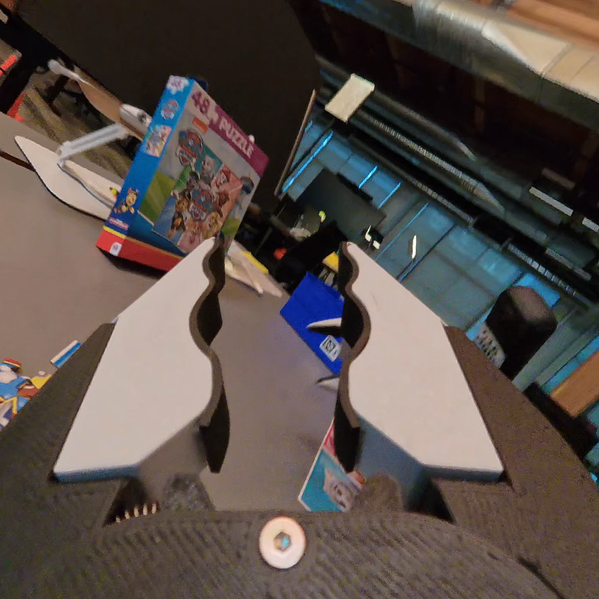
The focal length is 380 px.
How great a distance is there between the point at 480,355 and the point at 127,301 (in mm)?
364

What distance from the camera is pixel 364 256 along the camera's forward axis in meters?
0.12

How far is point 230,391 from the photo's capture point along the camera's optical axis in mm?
393

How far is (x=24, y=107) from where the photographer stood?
3132mm

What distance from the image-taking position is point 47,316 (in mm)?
279

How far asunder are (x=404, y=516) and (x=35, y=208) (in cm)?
46.4

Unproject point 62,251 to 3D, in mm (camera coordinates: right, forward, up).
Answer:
(-231, 365, 48)

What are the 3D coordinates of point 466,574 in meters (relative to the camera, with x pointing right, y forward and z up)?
(0.021, 0.050, -0.034)

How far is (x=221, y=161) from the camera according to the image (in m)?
0.49

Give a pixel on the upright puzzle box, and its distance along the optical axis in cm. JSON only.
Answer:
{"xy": [185, 175], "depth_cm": 44.8}

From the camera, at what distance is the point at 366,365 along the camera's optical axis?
8.3 centimetres

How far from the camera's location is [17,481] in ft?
0.20

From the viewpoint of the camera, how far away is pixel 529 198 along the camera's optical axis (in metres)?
4.57
